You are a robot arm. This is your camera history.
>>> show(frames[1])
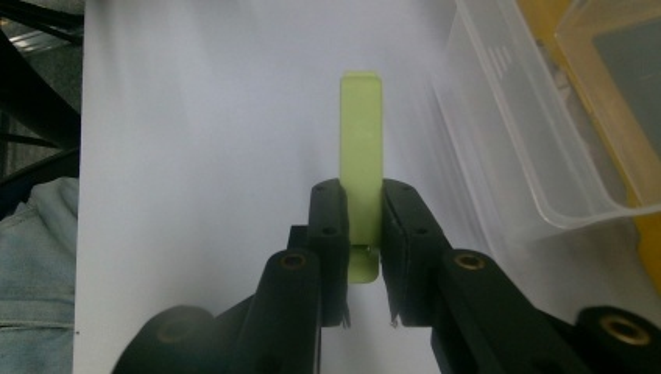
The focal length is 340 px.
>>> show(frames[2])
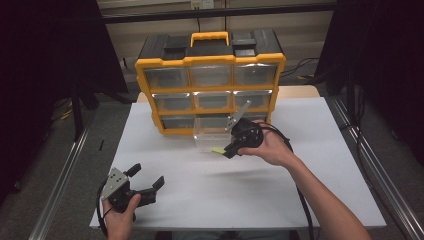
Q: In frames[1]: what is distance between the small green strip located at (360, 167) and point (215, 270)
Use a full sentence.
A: The distance from the small green strip located at (360, 167) to point (215, 270) is 14.9 cm.
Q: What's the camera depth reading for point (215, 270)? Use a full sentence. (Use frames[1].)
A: In camera coordinates, point (215, 270) has a depth of 20.1 cm.
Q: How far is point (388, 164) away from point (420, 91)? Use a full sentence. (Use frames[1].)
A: The distance of point (388, 164) from point (420, 91) is about 5.5 cm.
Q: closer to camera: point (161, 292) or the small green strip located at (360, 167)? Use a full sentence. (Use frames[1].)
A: In the depth comparison of point (161, 292) and the small green strip located at (360, 167), the closer one is the small green strip located at (360, 167).
